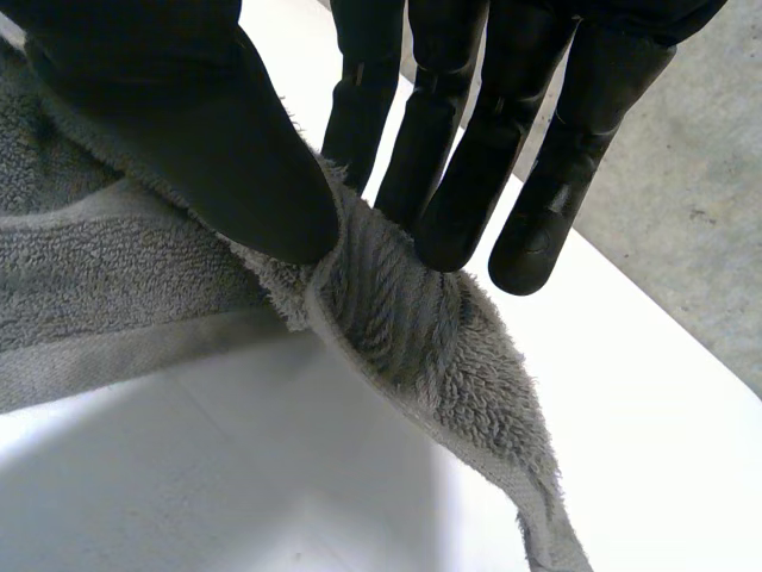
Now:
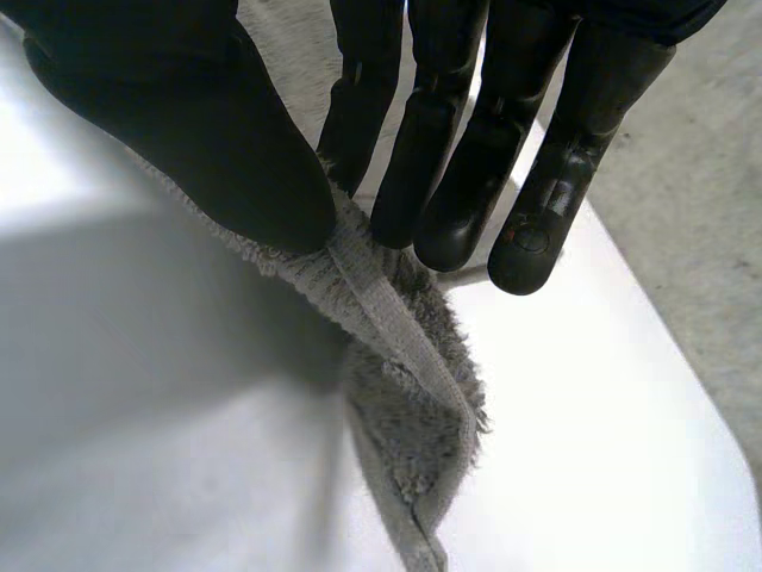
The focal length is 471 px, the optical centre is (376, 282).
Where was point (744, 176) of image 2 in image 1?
[671, 130]
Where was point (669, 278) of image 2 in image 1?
[633, 244]
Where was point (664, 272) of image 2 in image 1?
[627, 240]
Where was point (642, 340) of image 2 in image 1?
[621, 313]
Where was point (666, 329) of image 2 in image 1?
[645, 295]
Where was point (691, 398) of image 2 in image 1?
[688, 358]
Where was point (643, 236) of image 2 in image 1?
[596, 211]
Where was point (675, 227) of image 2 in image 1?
[623, 194]
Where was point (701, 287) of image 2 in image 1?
[666, 245]
